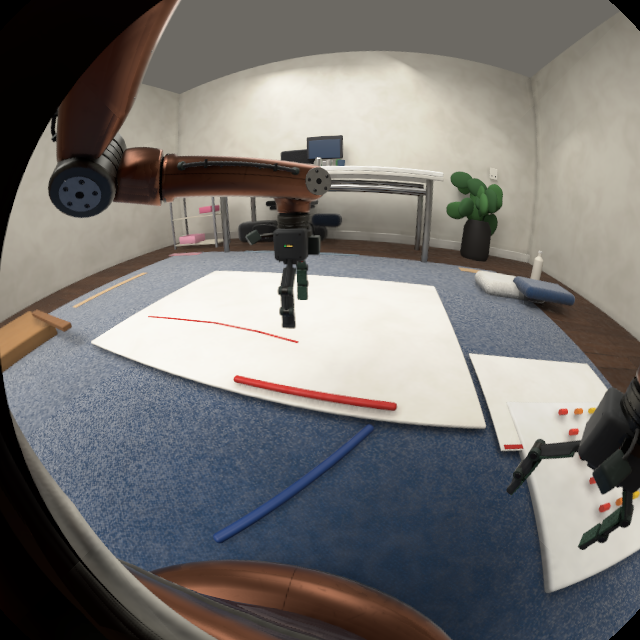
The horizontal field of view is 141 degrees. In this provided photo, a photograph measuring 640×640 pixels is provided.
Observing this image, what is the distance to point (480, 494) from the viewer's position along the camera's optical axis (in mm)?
420

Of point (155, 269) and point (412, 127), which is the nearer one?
point (155, 269)

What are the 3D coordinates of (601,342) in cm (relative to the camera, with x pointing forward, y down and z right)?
(94.0, 14.2, 178.1)

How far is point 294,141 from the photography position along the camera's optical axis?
124.01 inches

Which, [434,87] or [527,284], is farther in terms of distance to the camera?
[434,87]

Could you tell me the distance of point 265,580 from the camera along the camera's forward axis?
191mm

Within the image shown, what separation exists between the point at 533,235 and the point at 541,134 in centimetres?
153.9

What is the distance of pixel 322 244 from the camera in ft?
10.436

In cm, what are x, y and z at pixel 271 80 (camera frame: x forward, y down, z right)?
(272.9, -366.4, -74.2)

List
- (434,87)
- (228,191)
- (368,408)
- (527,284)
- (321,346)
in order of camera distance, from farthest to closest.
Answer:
(434,87), (527,284), (321,346), (368,408), (228,191)

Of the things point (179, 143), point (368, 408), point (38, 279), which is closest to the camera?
point (368, 408)

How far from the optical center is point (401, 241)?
3381 mm

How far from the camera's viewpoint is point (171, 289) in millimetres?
1711

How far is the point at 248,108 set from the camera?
301.5cm

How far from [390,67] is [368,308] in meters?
3.672

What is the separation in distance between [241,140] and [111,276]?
9.138ft

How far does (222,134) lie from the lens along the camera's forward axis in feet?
10.798

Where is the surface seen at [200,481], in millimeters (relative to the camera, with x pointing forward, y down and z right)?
(478, 375, -278)

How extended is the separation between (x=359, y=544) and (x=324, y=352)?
65.6cm

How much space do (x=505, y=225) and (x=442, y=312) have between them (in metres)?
2.900

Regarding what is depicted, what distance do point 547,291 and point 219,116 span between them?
4877 mm

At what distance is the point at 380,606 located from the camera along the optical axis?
0.159 meters

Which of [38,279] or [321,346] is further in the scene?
[38,279]
